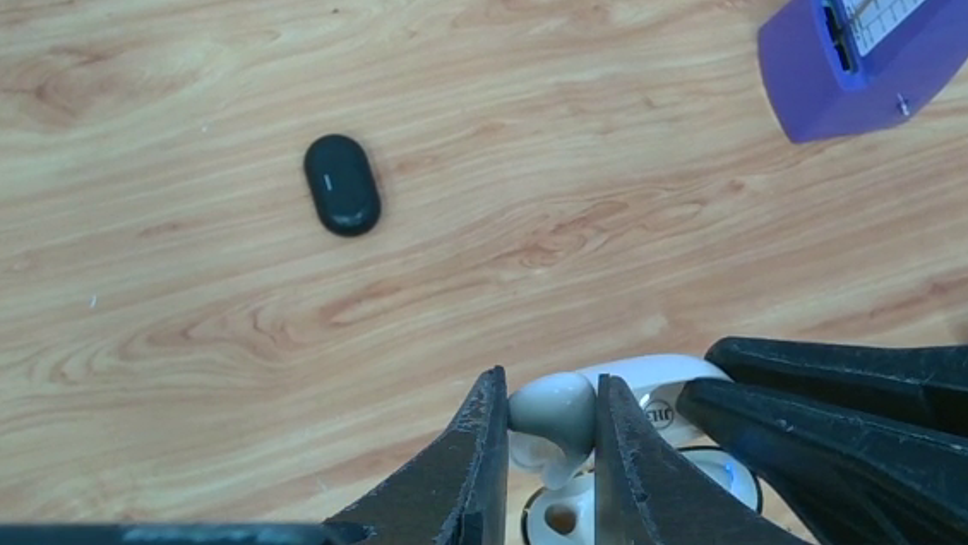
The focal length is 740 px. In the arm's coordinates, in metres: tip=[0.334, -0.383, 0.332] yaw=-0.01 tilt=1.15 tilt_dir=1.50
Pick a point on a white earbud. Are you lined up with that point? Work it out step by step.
White earbud: at (542, 419)
Where the gripper would land if lowered straight down: (554, 391)
Error right in the picture ≈ -0.003 m
Error up in the picture ≈ -0.005 m
Picture right, in the arm's axes = (cos(yaw), sin(yaw)) = (cos(-0.01), sin(-0.01)) = (1.000, -0.010)
Picture up, in the arm's axes = (-sin(yaw), cos(yaw)) = (0.010, 1.000)
Move = error right × picture right + error up × picture up = -0.003 × (1.000, -0.010) + (-0.005) × (0.010, 1.000) = (-0.003, -0.005) m
New position = tip + move = (0.334, -0.383) + (-0.003, -0.005) = (0.331, -0.388) m
Length of the move = √((-0.003)² + (-0.005)²) = 0.006 m
Lined up (within 0.02 m)? 0.006 < 0.02, so yes
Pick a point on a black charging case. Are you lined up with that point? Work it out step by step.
Black charging case: at (340, 184)
Where the gripper would land if lowered straight down: (554, 391)
Error right in the picture ≈ -0.095 m
Error up in the picture ≈ 0.163 m
Picture right, in the arm's axes = (cos(yaw), sin(yaw)) = (cos(-0.01), sin(-0.01)) = (1.000, -0.010)
Picture up, in the arm's axes = (-sin(yaw), cos(yaw)) = (0.010, 1.000)
Move = error right × picture right + error up × picture up = -0.095 × (1.000, -0.010) + 0.163 × (0.010, 1.000) = (-0.093, 0.164) m
New position = tip + move = (0.334, -0.383) + (-0.093, 0.164) = (0.241, -0.219) m
Length of the move = √((-0.093)² + 0.164²) = 0.189 m
Lined up (within 0.02 m)? 0.189 ≥ 0.02, so no
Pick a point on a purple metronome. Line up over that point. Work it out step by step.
Purple metronome: at (920, 16)
Where the gripper would land if lowered straight down: (554, 391)
Error right in the picture ≈ 0.233 m
Error up in the picture ≈ 0.247 m
Picture right, in the arm's axes = (cos(yaw), sin(yaw)) = (cos(-0.01), sin(-0.01)) = (1.000, -0.010)
Picture up, in the arm's axes = (-sin(yaw), cos(yaw)) = (0.010, 1.000)
Move = error right × picture right + error up × picture up = 0.233 × (1.000, -0.010) + 0.247 × (0.010, 1.000) = (0.235, 0.245) m
New position = tip + move = (0.334, -0.383) + (0.235, 0.245) = (0.569, -0.138) m
Length of the move = √(0.235² + 0.245²) = 0.339 m
Lined up to begin with (within 0.02 m)? 0.339 ≥ 0.02, so no
